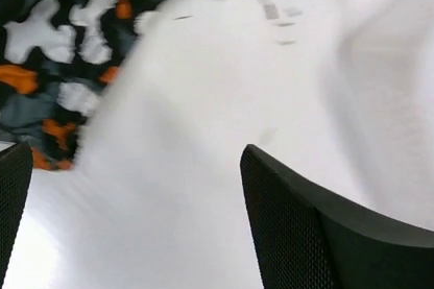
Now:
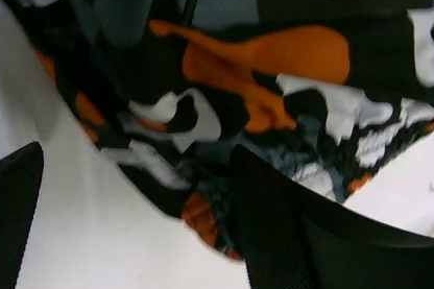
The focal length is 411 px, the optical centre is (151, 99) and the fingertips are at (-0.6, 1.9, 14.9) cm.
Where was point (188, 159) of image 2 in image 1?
[2, 131]
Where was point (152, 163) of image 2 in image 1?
out of view
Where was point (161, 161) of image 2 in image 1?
out of view
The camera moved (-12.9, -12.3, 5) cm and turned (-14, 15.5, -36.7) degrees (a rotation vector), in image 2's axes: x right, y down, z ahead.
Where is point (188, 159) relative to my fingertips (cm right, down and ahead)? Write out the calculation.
In image 1: (2, 131)
Lens distortion: small
Without the rotation = (2, 131) rotated by (14, -15.5, 36.7) degrees = (-96, -121)
Disparity in x = -96 − 188 = -284 px
Pixels from centre = -96 − 151 = -247 px
Depth = (focal length × move right − pixels from centre × move ahead) / disparity = (411 × (-12.9) − (-247) × 5) / (-284) = (-5301.9 − (-1235)) / (-284) = -4066.9 / (-284) = 14.3 cm
Right of the camera = (x − centre x) × depth / focal length = (188 − 151) × 14.3 / 411 = 1.3 cm
Down from the camera = (y − centre y) × depth / focal length = (159 − 99) × 14.3 / 411 = 2.1 cm
From the fingertips = (right, down, depth) − fingertips = (1.3, 2.1, 14.3) − (-0.6, 1.9, 14.9) = (1.9, 0.2, -0.6) cm
If I closed now, would that point be between the fingertips? yes
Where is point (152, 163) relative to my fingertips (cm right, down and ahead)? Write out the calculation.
In image 1: out of view, so can't triangulate
Depth by eye ≈ 14.4 cm
Right of the camera = (x − centre x) × depth / focal length = (152 − 151) × 14.4 / 411 = 0.0 cm
Down from the camera = (y − centre y) × depth / focal length = (163 − 99) × 14.4 / 411 = 2.2 cm
From the fingertips = (right, down, depth) − fingertips = (0.0, 2.2, 14.4) − (-0.6, 1.9, 14.9) = (0.6, 0.3, -0.5) cm
If I closed now, would that point be between the fingertips? yes
